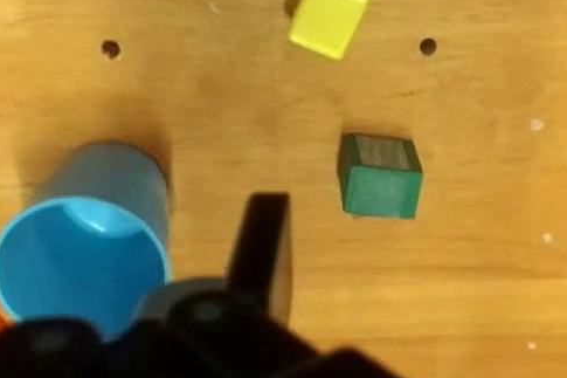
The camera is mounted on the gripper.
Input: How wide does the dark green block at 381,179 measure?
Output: about 1.6 inches
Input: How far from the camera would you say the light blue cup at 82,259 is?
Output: about 16.6 inches
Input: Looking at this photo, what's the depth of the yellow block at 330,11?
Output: about 14.6 inches
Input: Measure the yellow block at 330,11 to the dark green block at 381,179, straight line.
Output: about 3.4 inches
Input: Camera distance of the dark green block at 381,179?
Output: about 16.1 inches
